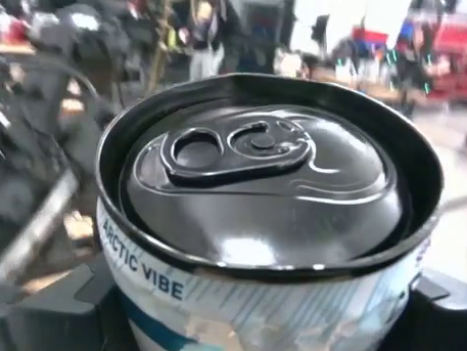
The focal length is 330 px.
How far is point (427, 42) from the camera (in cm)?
353.1
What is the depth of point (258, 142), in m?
0.07
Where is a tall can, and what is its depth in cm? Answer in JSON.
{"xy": [270, 177], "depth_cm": 6.7}
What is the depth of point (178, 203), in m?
0.07
